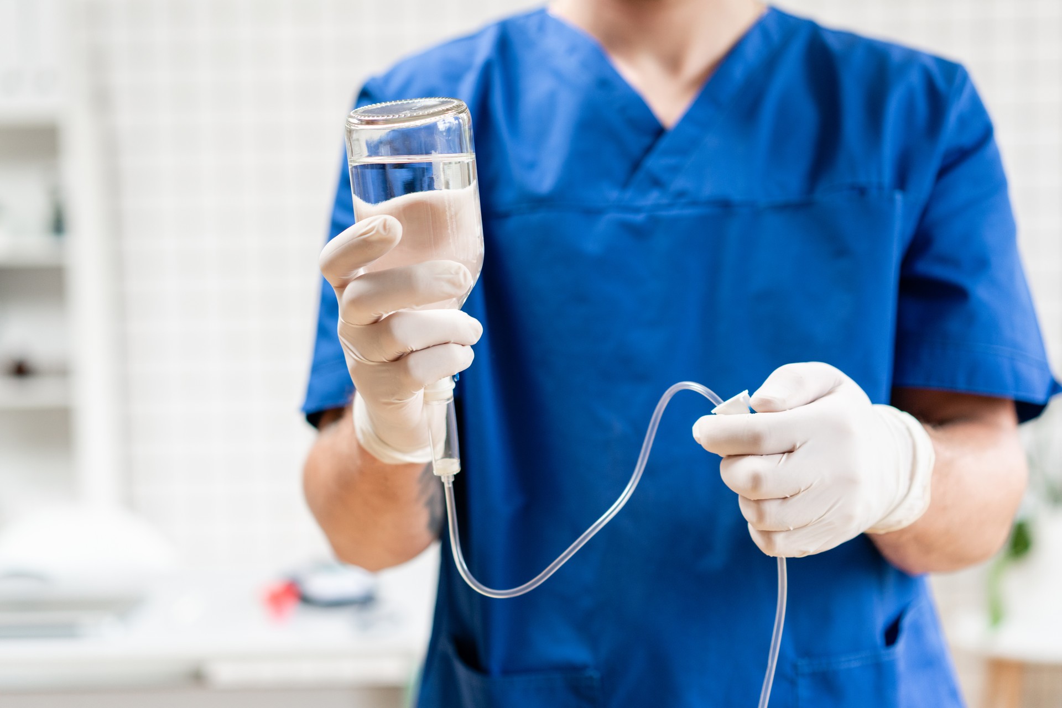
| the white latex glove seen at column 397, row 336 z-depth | 85.7 cm |
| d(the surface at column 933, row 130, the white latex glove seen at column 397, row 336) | 48.7 cm |
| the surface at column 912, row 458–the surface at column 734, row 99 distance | 33.7 cm |
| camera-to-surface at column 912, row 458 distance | 96.3 cm |
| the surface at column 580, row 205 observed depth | 107.1 cm |
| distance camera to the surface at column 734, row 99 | 110.7 cm |
